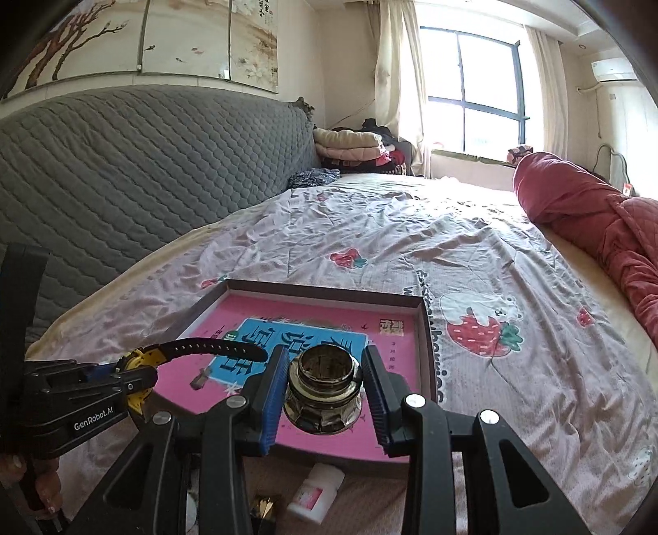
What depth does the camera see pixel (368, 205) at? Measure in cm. 77.6 centimeters
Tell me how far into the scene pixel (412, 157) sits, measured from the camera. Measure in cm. 220.4 centimeters
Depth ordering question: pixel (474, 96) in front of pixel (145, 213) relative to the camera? No
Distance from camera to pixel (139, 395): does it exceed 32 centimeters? No
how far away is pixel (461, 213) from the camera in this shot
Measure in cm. 70.0 centimeters
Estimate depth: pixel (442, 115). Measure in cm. 243.5 centimeters
